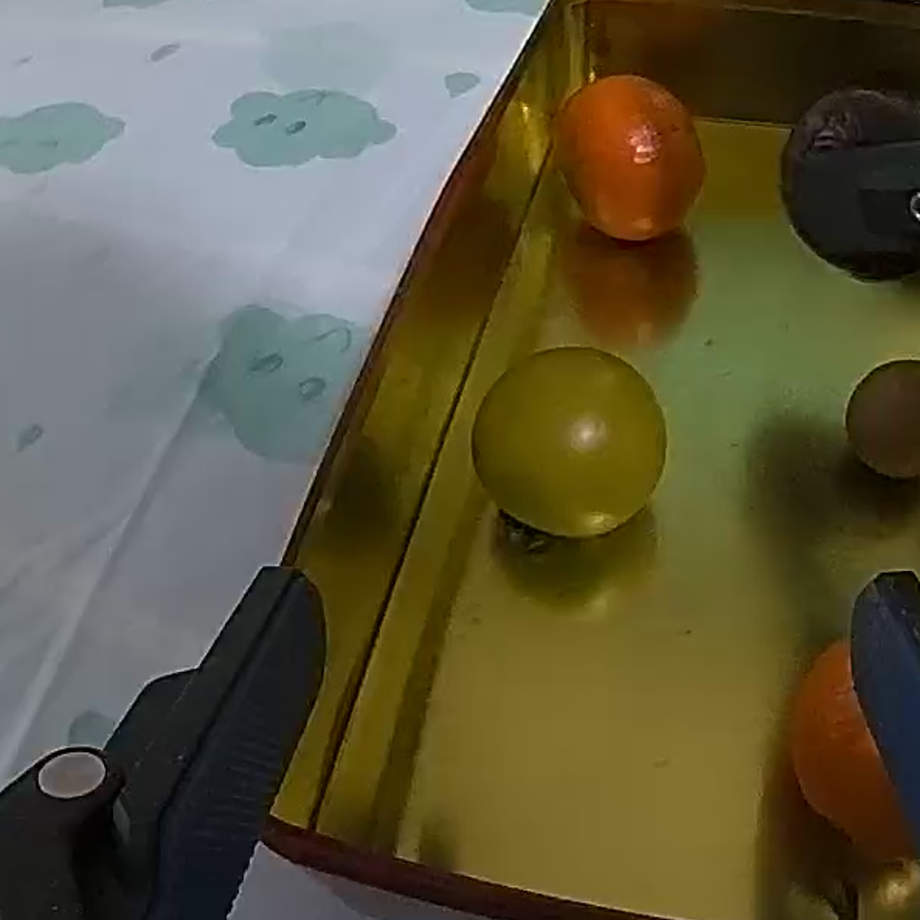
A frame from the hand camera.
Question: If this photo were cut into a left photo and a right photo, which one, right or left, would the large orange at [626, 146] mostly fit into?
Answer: right

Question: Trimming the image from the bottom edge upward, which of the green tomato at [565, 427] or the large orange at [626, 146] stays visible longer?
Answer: the large orange

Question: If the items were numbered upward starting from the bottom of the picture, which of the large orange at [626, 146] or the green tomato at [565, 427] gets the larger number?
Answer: the large orange

